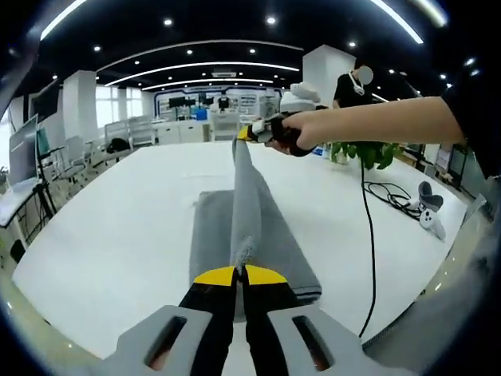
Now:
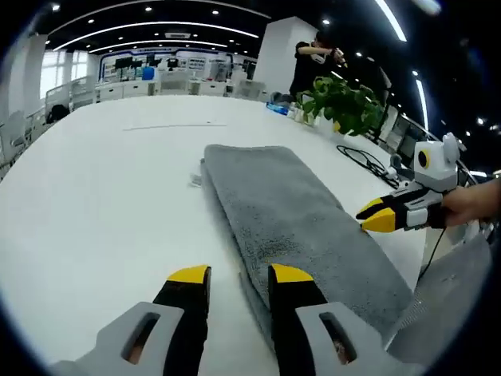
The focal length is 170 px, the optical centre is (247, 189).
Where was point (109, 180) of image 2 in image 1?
[169, 215]
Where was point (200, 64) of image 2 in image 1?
[251, 101]
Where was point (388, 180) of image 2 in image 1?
[409, 211]
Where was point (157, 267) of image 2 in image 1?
[189, 262]
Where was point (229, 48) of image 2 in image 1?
[275, 83]
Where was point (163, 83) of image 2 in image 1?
[216, 124]
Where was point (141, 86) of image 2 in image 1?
[196, 127]
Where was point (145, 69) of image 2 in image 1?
[198, 110]
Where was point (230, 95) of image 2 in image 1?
hidden
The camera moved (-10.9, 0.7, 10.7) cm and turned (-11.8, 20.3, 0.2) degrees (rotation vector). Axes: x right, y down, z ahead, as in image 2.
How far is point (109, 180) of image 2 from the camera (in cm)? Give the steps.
In image 1: (169, 215)
Lens distortion: too large to triangulate
Estimated depth ≈ 18.4 cm
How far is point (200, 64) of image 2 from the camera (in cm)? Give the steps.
In image 1: (251, 101)
Lens distortion: too large to triangulate
Estimated depth ≈ 465.6 cm
